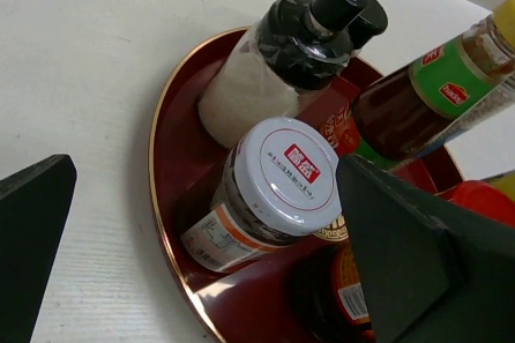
The width across the white-capped jar at pixel [276, 195] works out to 2.1 inches.
The depth at the tray at pixel [240, 305] is 10.9 inches.
The longest measurement of the white-capped jar at pixel [276, 195] is around 3.7 inches.
The distance separating the white-capped jar at pixel [276, 195] and the black cap at pixel [340, 1] is roughly 4.3 inches.
In camera coordinates, the white-capped jar at pixel [276, 195] has a depth of 8.4 inches.
The estimated depth of the black cap at pixel [340, 1] from the camera is 9.5 inches.
